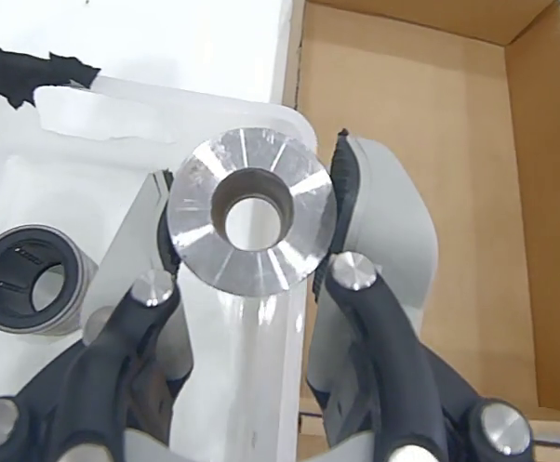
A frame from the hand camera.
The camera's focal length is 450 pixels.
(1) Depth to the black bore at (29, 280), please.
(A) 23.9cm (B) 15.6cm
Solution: A
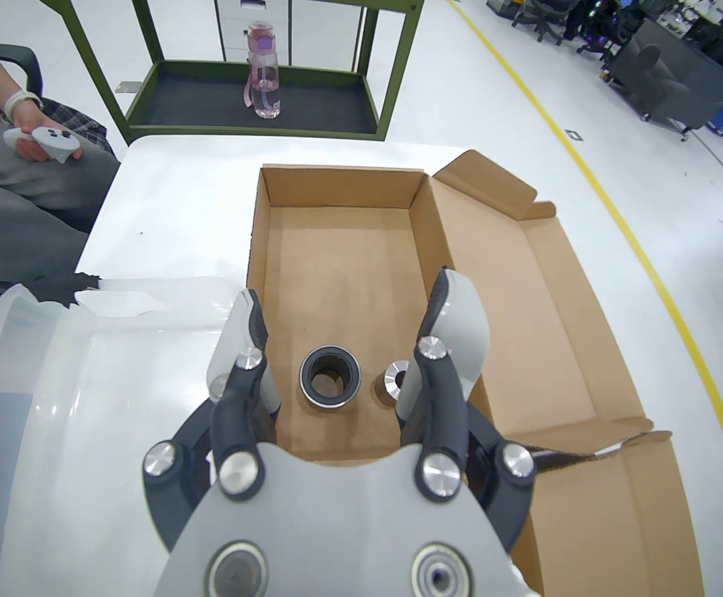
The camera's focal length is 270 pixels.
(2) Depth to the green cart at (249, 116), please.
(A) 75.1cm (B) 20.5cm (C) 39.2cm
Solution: A
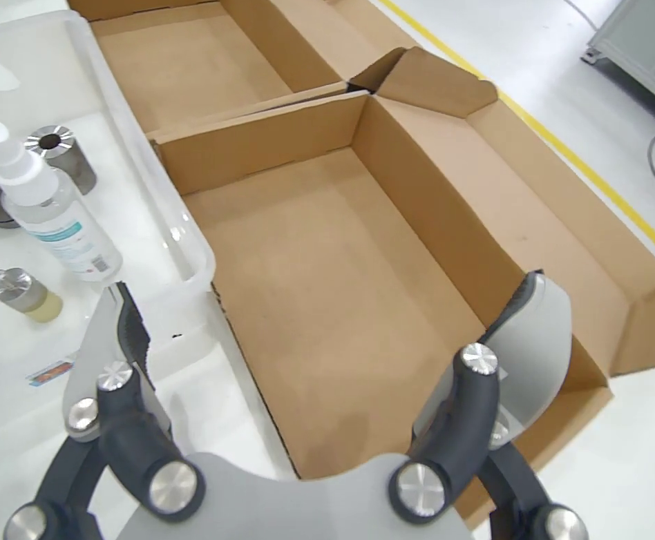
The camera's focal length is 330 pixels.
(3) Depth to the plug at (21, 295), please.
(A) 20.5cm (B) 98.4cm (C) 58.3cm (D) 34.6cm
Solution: A
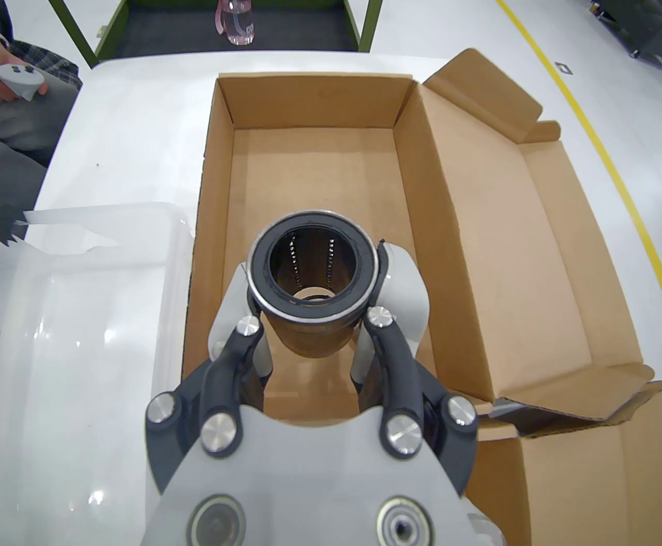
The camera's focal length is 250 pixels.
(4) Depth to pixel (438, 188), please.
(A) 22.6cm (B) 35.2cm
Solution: A
